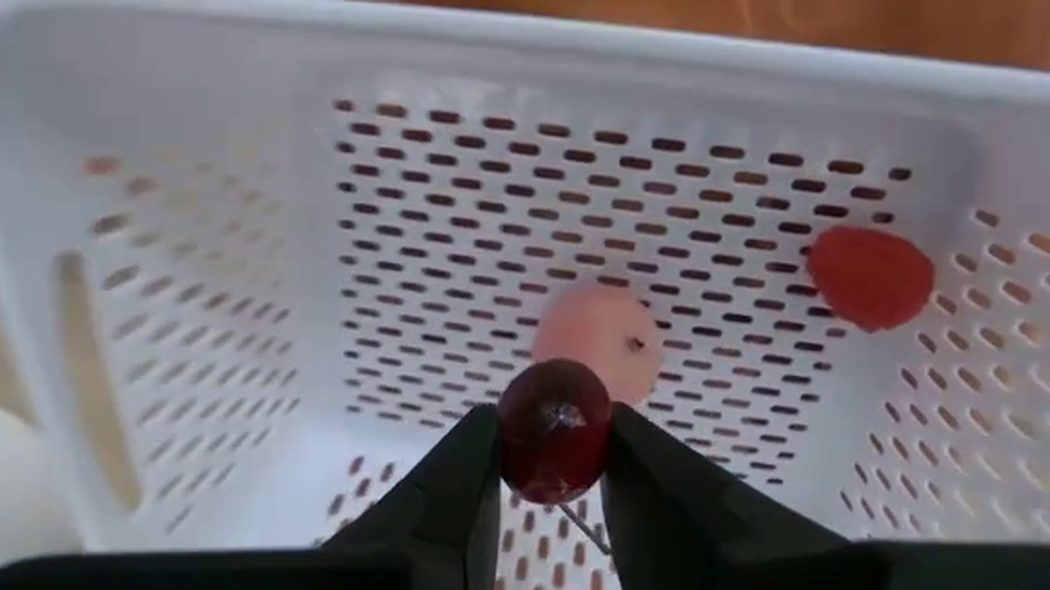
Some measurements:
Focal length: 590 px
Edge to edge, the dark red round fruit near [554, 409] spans 0.7 inches.
